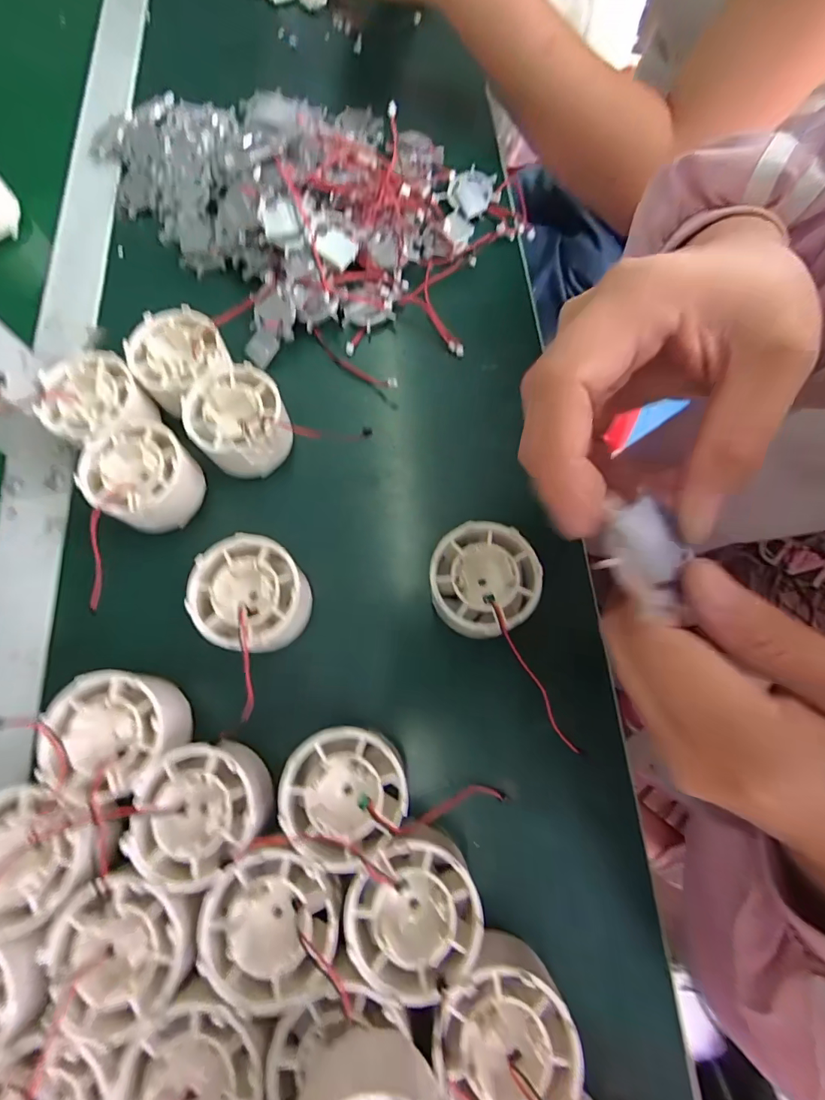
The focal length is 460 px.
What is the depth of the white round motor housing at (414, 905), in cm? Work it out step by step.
Opposite edges: (413, 825), (413, 1009)
Actual span ≈ 7.7 cm
Span in the image = 1009 - 825 = 184 px
Distance from the camera = focal length × actual span / span in the image = 460 × 7.7 / 184 = 19.2 cm
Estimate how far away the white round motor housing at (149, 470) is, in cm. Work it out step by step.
Opposite edges: (74, 478), (205, 478)
Actual span ≈ 7.3 cm
Span in the image = 205 - 74 = 131 px
Distance from the camera = focal length × actual span / span in the image = 460 × 7.3 / 131 = 25.6 cm
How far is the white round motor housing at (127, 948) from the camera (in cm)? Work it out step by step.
Opposite edges: (119, 872), (119, 1046)
Actual span ≈ 6.9 cm
Span in the image = 1046 - 872 = 174 px
Distance from the camera = focal length × actual span / span in the image = 460 × 6.9 / 174 = 18.2 cm
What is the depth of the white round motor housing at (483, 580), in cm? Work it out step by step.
Opposite edges: (486, 521), (486, 639)
Actual span ≈ 5.8 cm
Span in the image = 639 - 521 = 118 px
Distance from the camera = focal length × actual span / span in the image = 460 × 5.8 / 118 = 22.6 cm
